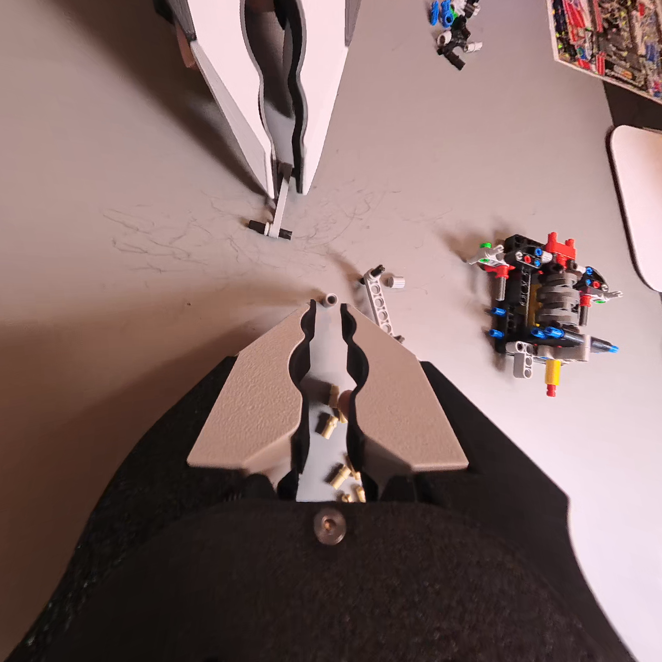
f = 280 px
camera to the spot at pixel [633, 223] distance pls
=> 0.258 m
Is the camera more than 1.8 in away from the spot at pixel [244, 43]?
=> Yes
